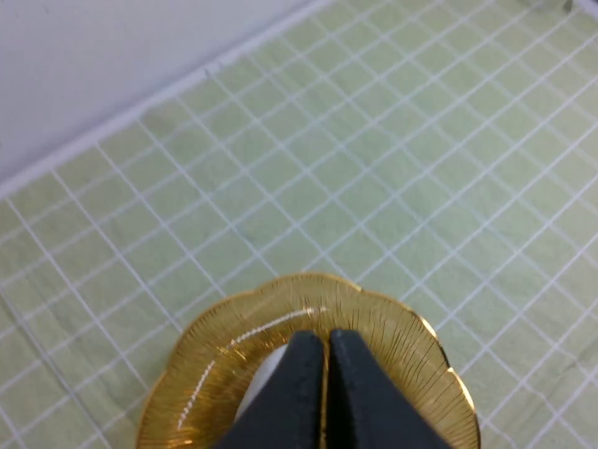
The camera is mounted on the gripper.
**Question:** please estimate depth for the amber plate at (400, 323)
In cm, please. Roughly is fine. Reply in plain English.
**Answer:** The depth of the amber plate at (400, 323) is 46 centimetres.

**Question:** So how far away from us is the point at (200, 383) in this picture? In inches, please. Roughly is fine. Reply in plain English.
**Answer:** Measured from the camera, the point at (200, 383) is 17 inches away.

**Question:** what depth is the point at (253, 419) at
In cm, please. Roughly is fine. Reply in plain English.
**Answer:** The estimated depth of the point at (253, 419) from the camera is 8 centimetres.

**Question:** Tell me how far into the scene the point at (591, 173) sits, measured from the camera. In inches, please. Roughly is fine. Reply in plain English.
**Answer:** From where the picture was taken, the point at (591, 173) is about 23 inches away.

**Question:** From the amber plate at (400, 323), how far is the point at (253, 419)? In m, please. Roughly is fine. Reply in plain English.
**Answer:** Taking depth into account, the amber plate at (400, 323) and the point at (253, 419) are 0.40 metres apart.

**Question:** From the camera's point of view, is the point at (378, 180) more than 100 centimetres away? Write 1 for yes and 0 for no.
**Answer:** 0

